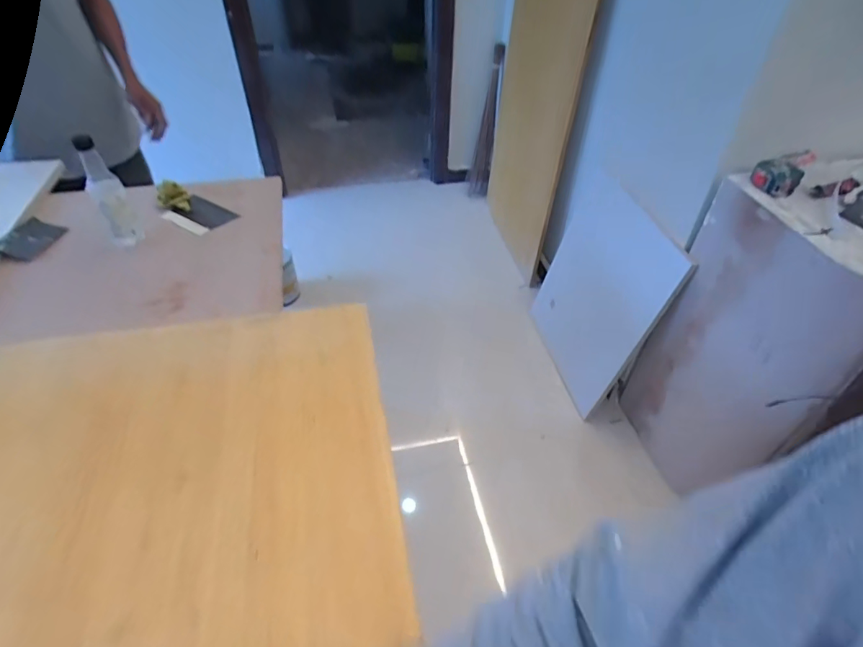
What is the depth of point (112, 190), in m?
0.89
